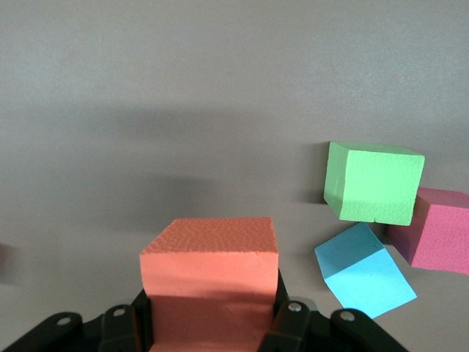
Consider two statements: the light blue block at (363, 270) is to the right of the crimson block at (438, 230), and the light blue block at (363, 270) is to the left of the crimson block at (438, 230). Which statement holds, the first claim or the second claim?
the second claim
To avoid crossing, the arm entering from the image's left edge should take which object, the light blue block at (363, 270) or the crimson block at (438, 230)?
the light blue block
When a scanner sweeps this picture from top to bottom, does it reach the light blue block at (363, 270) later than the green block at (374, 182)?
yes
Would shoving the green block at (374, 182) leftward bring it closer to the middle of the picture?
yes
